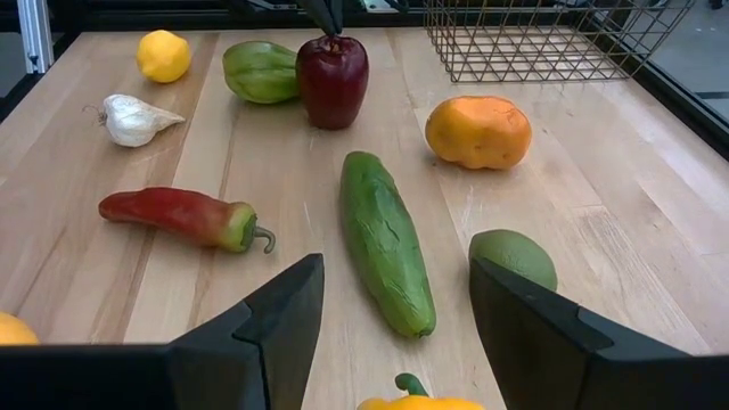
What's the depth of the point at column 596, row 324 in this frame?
That's 68 mm.

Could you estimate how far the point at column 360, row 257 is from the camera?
About 251 mm.

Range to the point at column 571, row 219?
310 mm or so.

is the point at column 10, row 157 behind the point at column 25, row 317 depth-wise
yes

